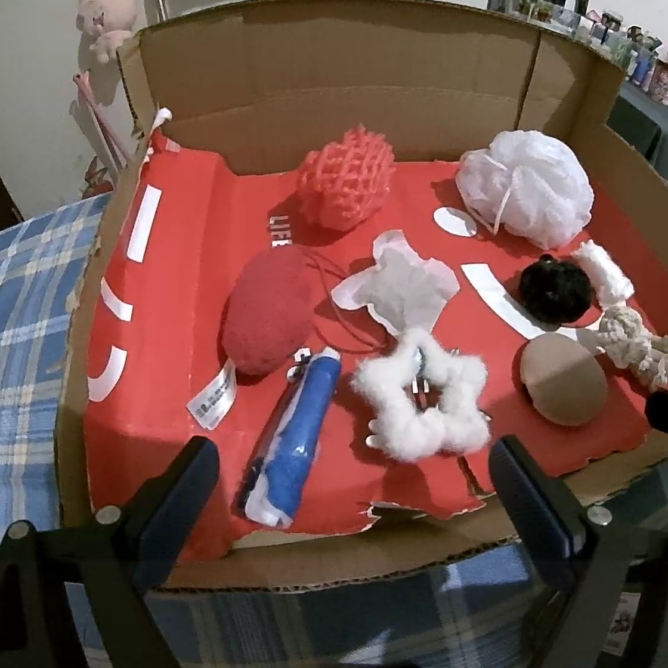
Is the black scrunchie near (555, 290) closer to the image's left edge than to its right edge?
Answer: no
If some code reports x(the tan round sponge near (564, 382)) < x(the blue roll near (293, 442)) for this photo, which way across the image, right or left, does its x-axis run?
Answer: left
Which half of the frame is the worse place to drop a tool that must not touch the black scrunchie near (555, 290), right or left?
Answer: right
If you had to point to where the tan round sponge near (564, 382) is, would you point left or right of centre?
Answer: right
